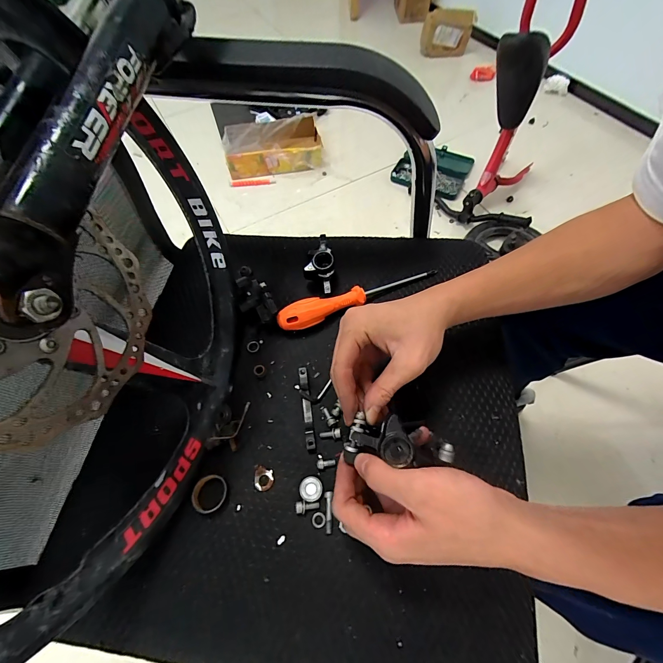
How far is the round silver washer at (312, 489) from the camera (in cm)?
29.9
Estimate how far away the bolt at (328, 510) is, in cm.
29.0
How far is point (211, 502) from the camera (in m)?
0.293
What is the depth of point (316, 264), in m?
0.383
